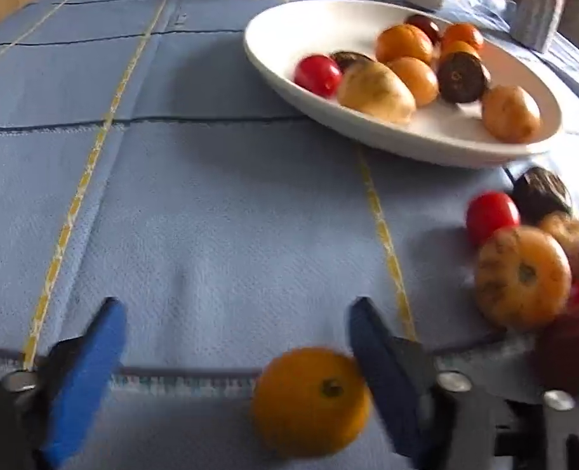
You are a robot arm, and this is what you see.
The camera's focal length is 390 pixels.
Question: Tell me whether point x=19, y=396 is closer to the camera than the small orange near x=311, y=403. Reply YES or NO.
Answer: YES

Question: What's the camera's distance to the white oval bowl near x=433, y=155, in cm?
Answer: 19.3 cm

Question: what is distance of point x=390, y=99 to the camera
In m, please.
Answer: 0.190 m

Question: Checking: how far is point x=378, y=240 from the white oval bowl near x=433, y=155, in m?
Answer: 0.055 m

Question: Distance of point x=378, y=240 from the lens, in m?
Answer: 0.187 m

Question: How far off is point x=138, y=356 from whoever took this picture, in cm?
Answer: 13.8 cm

